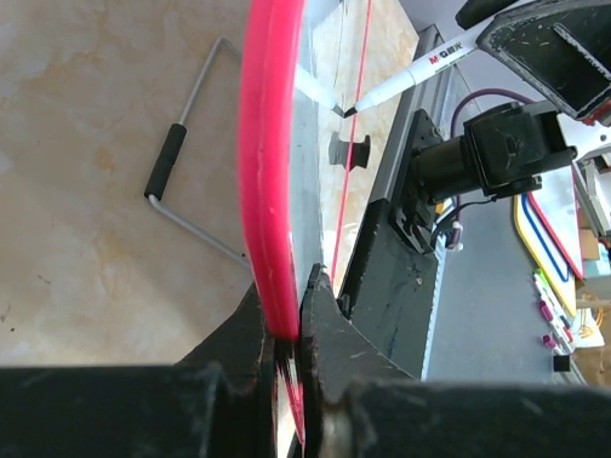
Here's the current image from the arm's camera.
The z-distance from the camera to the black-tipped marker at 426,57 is 21.4 centimeters.
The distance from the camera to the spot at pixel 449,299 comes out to 55.1 centimeters.
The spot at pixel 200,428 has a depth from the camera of 3.5 centimeters.
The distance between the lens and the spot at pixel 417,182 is 52.9 centimeters.
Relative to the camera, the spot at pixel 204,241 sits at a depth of 29.6 centimeters.
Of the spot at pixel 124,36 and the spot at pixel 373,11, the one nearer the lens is the spot at pixel 124,36.
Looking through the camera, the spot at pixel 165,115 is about 29.2 centimeters away.
